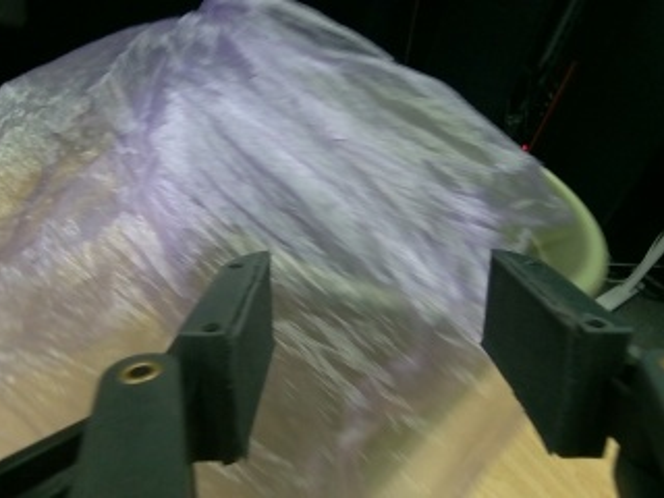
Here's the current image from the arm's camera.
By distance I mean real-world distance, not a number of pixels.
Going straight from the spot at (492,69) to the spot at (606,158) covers 55 centimeters.
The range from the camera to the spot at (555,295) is 8 centimeters.
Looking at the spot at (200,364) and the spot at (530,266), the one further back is the spot at (530,266).
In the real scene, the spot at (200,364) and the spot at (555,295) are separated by 6 centimeters, point to point.
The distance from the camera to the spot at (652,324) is 168 centimeters.
